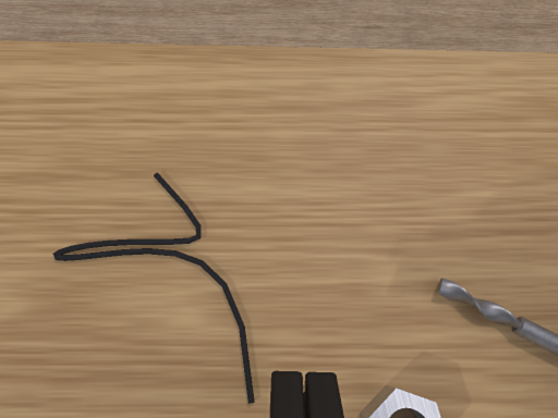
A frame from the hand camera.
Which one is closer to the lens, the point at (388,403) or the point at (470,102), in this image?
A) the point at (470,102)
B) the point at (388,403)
B
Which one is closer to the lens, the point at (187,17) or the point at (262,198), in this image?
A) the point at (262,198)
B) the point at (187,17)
A
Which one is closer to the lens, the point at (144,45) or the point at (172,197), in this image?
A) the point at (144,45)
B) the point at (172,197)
B
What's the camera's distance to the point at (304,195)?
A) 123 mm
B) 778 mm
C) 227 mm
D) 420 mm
C
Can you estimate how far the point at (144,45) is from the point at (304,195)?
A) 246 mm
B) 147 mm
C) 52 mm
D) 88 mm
B
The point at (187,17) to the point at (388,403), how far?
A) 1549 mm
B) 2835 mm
A
